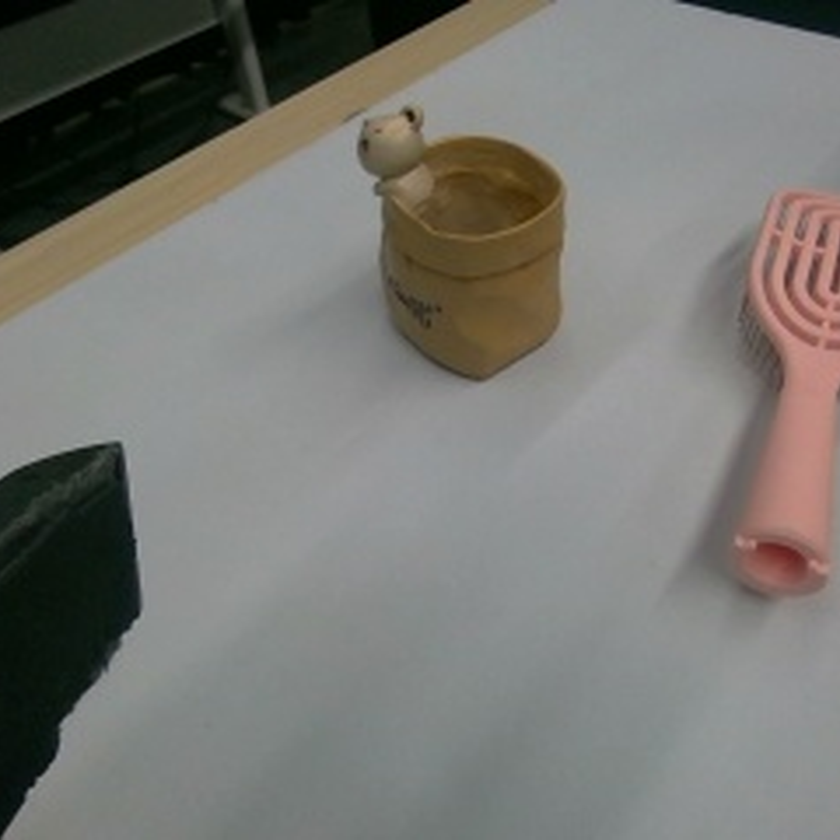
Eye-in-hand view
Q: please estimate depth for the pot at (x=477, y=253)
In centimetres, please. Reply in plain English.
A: In this image, the depth of the pot at (x=477, y=253) is roughly 28.8cm.
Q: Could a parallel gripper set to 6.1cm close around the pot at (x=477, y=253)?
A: No.
